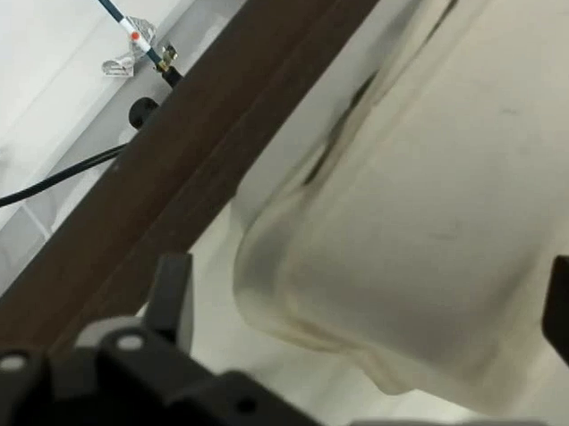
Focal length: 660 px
Depth estimate for the surface at (480, 5), please. [cm]
approximately 16.7 cm
Guess how far the surface at (180, 3) is from the lens. [cm]
approximately 82.5 cm
Determine whether the surface at (363, 184) is positioned at a distance of less than 20 cm from the camera. (yes/no)
yes
